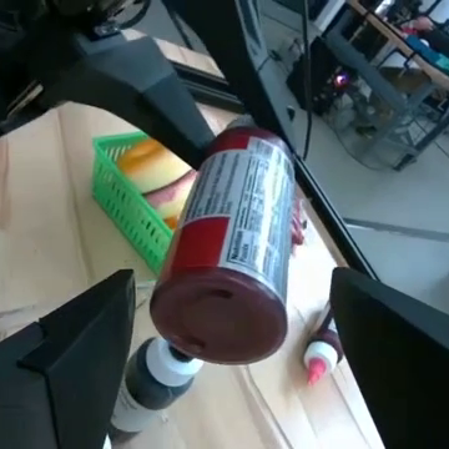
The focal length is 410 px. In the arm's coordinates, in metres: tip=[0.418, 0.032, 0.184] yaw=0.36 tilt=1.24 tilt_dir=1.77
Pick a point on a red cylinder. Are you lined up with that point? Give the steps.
Red cylinder: at (220, 311)
Going straight down, the gripper lands at: (244, 290)
Gap right in the picture ≈ -0.010 m
Gap up in the picture ≈ -0.011 m
Picture right, in the arm's axes = (cos(yaw), sin(yaw)) = (cos(0.36), sin(0.36)) = (0.936, 0.352)
Picture up, in the arm's axes = (-sin(yaw), cos(yaw)) = (-0.352, 0.936)
Move = gap right × picture right + gap up × picture up = -0.010 × (0.936, 0.352) + (-0.011) × (-0.352, 0.936) = (-0.005, -0.014) m
Target = tip + move = (0.418, 0.032) + (-0.005, -0.014) = (0.413, 0.018) m
Length of the move = √((-0.005)² + (-0.014)²) = 0.015 m
Lined up (within 0.02 m)? 0.015 < 0.02, so yes
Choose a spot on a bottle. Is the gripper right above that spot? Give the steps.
Bottle: at (161, 369)
Going straight down, the gripper lands at: (244, 290)
Gap right in the picture ≈ 0.013 m, ignoring height (the point only appears left of the landing spot because of the viewpoint)
Gap up in the picture ≈ 0.032 m, ignoring height (the point only appears below the landing spot because of the viewpoint)
Picture right, in the arm's axes = (cos(yaw), sin(yaw)) = (cos(0.36), sin(0.36)) = (0.936, 0.352)
Picture up, in the arm's axes = (-sin(yaw), cos(yaw)) = (-0.352, 0.936)
Move = gap right × picture right + gap up × picture up = 0.013 × (0.936, 0.352) + 0.032 × (-0.352, 0.936) = (0.001, 0.035) m
Target = tip + move = (0.418, 0.032) + (0.001, 0.035) = (0.419, 0.067) m
Length of the move = √(0.001² + 0.035²) = 0.035 m
Lined up (within 0.02 m)? 0.035 ≥ 0.02, so no
